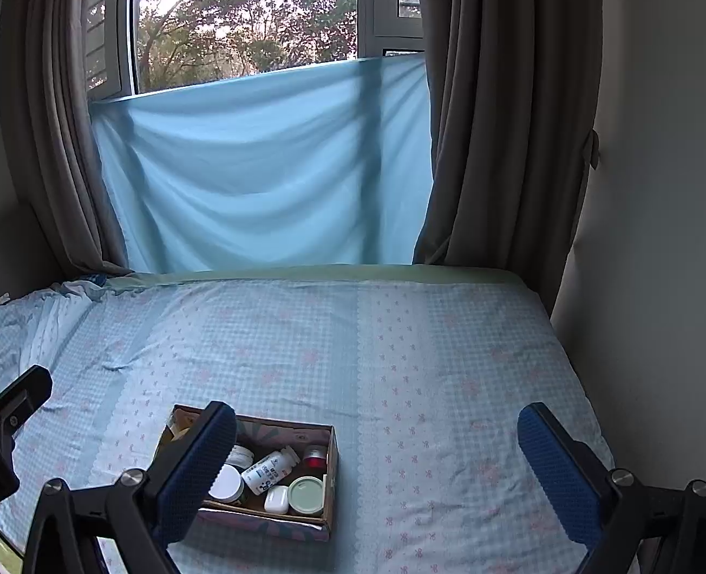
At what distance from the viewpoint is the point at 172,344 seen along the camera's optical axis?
77.3cm

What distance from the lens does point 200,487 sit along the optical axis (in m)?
0.079

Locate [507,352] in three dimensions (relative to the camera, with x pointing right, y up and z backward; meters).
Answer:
(0.351, -0.145, -0.693)

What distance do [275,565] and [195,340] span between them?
0.575m

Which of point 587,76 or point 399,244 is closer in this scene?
point 587,76

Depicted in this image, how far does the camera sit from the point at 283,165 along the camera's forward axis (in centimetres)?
102.7

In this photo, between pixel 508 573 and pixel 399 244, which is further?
pixel 399 244

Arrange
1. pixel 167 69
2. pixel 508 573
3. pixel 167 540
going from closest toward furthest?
pixel 167 540
pixel 508 573
pixel 167 69

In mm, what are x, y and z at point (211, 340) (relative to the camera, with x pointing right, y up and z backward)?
(-359, -129, -778)

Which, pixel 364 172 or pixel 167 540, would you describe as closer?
pixel 167 540

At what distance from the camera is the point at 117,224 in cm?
111.8

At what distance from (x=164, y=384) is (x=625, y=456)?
3.706 feet

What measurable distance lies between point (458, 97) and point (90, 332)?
4.098 feet

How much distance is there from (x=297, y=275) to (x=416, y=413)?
0.541 m

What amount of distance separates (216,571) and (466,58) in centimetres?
113.0

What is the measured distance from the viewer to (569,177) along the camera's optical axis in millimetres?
737

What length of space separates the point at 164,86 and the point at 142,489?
4.176 feet

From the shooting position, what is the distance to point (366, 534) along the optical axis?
41.8cm

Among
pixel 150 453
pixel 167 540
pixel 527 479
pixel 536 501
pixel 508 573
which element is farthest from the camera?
pixel 150 453

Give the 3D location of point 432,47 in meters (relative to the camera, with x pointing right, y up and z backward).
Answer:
(0.187, 0.612, -0.665)

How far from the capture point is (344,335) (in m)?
0.773

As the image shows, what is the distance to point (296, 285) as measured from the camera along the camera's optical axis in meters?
0.922

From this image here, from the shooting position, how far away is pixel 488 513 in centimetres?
41.9
